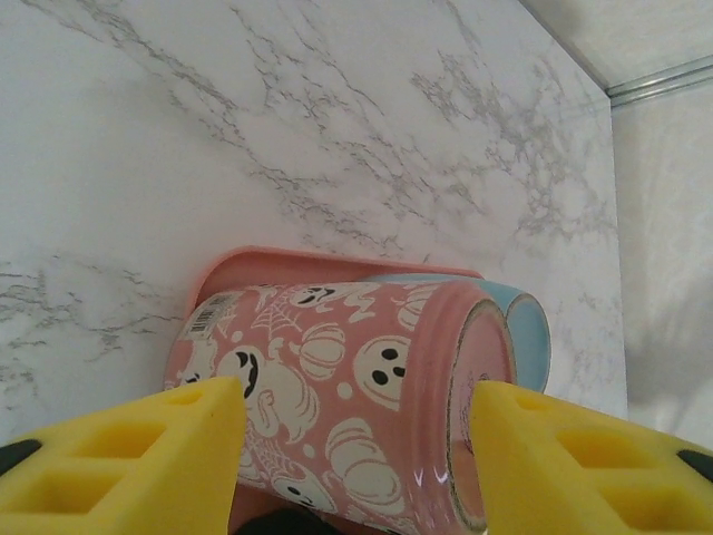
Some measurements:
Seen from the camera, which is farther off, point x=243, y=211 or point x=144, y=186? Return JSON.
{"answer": "point x=243, y=211"}
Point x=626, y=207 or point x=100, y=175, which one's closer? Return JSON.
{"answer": "point x=100, y=175"}
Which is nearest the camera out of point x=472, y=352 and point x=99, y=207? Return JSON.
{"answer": "point x=472, y=352"}
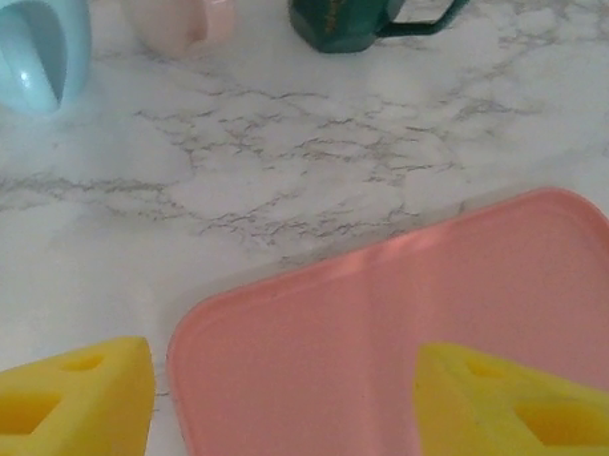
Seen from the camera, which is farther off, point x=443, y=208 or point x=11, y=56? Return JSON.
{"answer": "point x=443, y=208"}
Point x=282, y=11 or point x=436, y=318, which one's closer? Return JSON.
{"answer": "point x=436, y=318"}
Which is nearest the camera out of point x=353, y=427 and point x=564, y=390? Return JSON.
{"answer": "point x=564, y=390"}
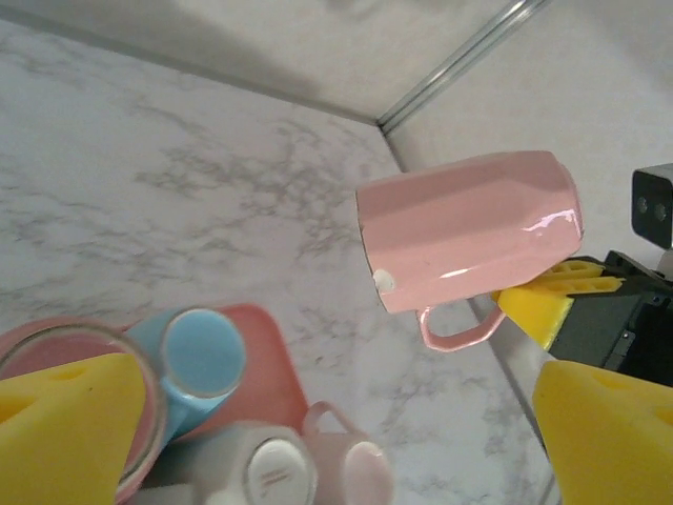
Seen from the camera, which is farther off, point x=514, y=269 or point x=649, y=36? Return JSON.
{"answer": "point x=649, y=36"}
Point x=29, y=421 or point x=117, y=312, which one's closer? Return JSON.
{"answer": "point x=29, y=421"}
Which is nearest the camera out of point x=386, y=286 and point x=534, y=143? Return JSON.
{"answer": "point x=386, y=286"}
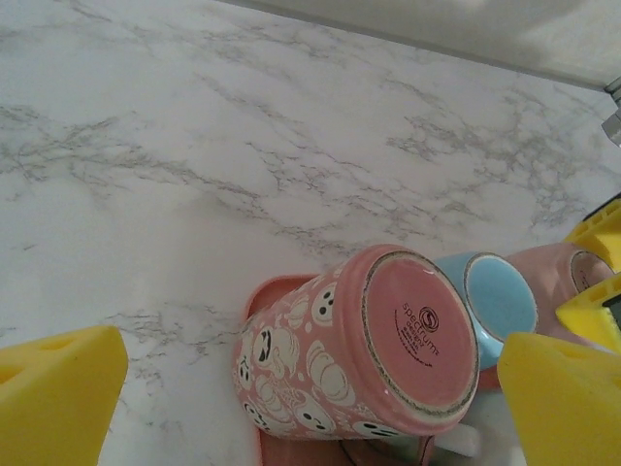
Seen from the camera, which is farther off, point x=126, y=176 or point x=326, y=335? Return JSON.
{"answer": "point x=126, y=176"}
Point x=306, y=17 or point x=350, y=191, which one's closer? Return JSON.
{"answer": "point x=350, y=191"}
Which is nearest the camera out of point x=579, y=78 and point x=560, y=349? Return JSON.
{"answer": "point x=560, y=349"}
